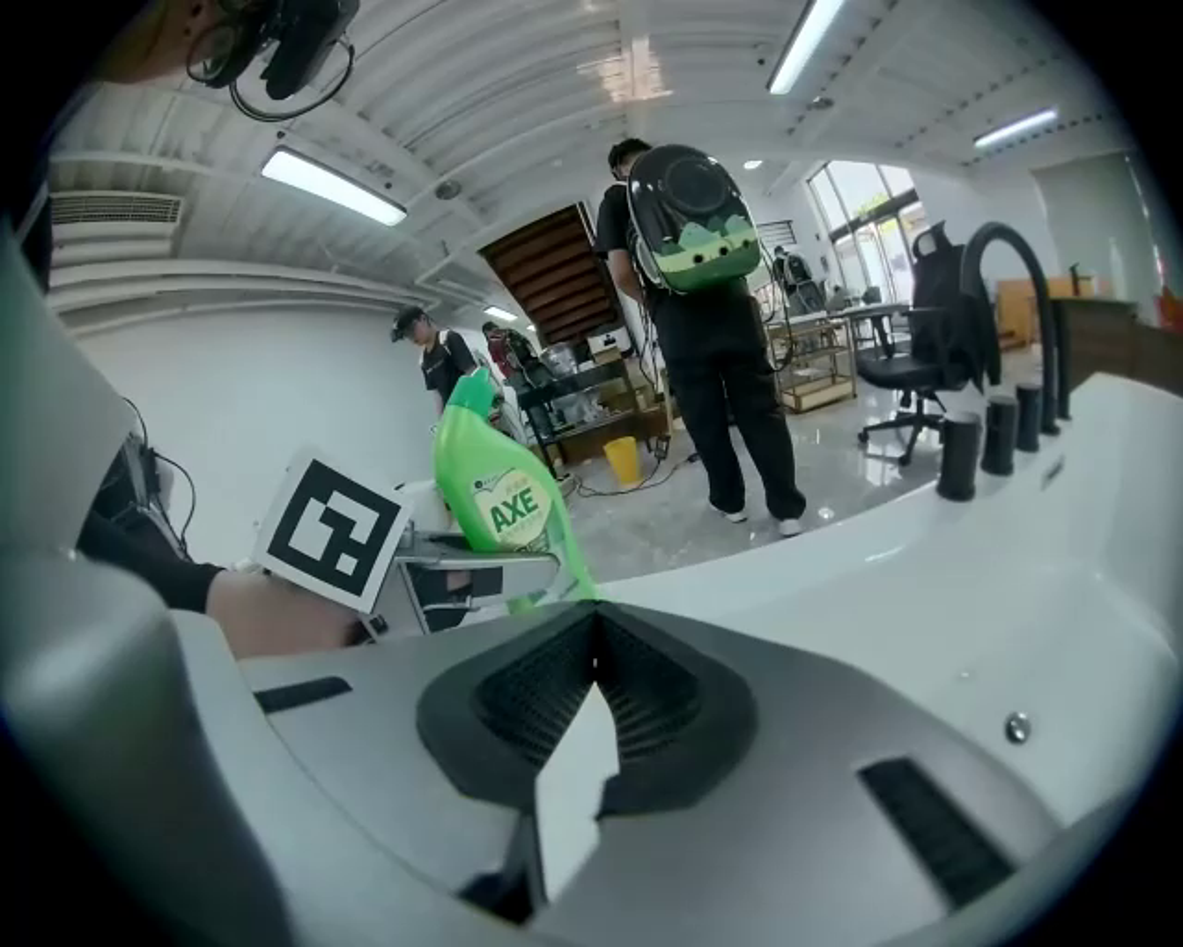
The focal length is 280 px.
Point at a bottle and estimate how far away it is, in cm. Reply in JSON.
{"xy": [503, 494], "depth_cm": 20.4}
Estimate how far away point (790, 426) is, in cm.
182.5
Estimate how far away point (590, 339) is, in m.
3.400
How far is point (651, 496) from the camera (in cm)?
165.5
